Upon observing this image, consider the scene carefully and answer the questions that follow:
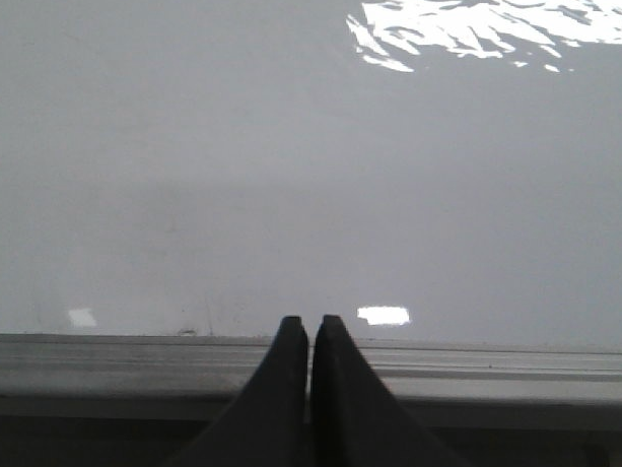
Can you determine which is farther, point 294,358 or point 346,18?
point 346,18

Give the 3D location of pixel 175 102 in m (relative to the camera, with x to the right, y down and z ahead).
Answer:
(-0.049, -0.047, 0.179)

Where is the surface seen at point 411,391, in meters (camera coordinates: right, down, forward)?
(0.031, 0.048, 0.157)

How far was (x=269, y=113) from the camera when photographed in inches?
6.97

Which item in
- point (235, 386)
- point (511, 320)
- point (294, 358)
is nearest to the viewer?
point (294, 358)

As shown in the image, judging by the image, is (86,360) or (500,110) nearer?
(86,360)

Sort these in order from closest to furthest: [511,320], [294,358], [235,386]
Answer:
[294,358]
[235,386]
[511,320]

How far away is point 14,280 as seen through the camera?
178mm

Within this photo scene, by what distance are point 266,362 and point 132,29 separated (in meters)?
0.14

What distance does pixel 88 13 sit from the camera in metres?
0.18

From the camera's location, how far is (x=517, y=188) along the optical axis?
0.564 feet

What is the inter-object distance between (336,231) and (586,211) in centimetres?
8.5

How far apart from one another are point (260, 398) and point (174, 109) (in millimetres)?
128

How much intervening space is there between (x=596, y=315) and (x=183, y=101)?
6.27 inches

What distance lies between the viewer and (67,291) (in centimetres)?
17.7

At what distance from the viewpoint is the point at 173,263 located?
0.576 ft

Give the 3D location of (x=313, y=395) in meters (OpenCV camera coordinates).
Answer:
(0.000, 0.033, 0.105)

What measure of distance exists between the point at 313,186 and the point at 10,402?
0.11m

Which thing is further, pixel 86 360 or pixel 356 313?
pixel 356 313

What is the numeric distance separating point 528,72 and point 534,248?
0.203 ft

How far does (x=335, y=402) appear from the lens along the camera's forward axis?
80mm

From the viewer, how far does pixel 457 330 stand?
6.72 inches

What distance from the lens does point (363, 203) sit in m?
0.17
